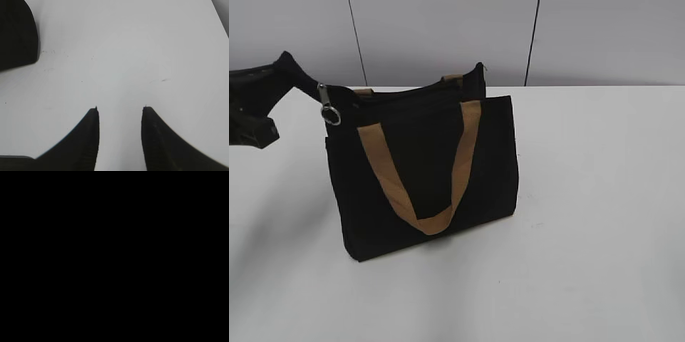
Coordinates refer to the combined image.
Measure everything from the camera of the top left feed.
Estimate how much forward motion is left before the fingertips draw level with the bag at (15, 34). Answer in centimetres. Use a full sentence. For the fingertips to be even with the bag at (15, 34), the arm must advance 27.0 cm.
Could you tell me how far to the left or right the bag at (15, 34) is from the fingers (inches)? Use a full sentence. For the fingers to line up with the bag at (15, 34), the hand should shift 7.7 in to the left.
